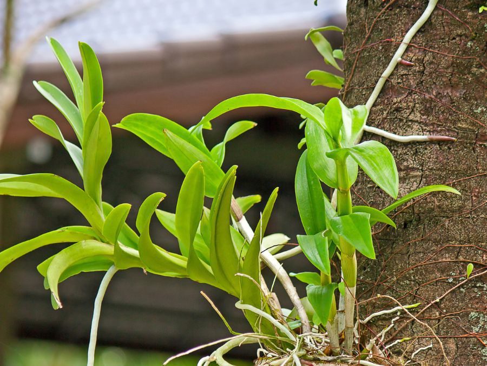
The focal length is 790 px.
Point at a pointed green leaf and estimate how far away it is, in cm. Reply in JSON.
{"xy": [224, 237], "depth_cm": 76.7}
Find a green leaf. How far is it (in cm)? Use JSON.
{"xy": [254, 271], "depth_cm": 76.9}
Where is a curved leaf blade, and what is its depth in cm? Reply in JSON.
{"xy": [265, 102], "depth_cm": 71.3}
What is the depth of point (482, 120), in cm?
81.5
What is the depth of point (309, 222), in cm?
77.2
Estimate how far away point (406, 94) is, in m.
0.835
